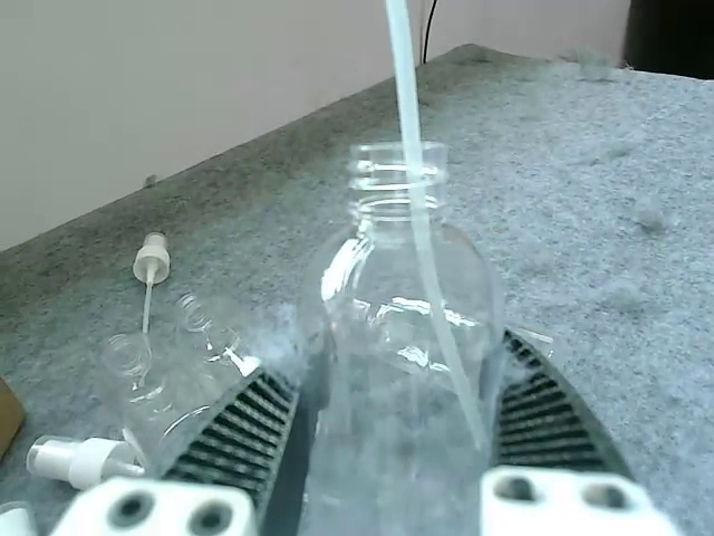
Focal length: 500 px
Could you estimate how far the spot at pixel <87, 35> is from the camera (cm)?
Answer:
39.2 cm
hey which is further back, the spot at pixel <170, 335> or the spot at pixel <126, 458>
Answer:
The spot at pixel <170, 335>
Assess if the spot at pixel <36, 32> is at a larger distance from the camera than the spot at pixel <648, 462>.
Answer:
Yes
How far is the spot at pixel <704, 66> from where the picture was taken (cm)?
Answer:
104.7 cm
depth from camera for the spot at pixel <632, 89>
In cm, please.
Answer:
51.1 cm
